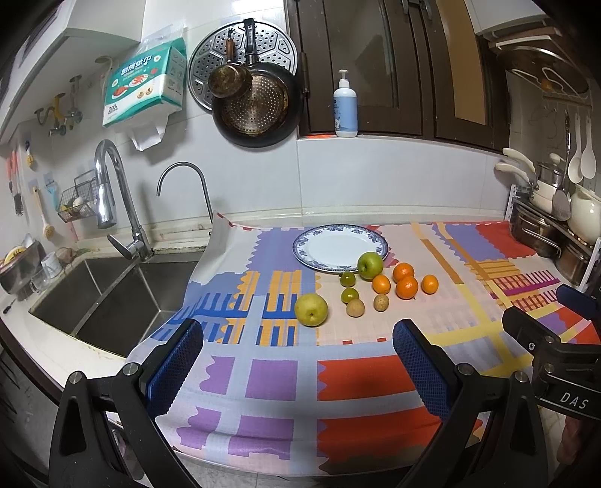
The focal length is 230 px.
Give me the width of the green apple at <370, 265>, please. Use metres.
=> Approx. 0.051 m
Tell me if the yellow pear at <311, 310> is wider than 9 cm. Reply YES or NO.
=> NO
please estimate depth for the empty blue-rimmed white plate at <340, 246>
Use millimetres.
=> Approx. 540 mm
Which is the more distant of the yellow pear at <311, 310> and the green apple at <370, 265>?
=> The green apple
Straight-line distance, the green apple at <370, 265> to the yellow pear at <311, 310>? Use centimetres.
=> Approx. 14.4 cm
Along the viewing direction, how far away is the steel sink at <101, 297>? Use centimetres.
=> Approx. 44.7 cm
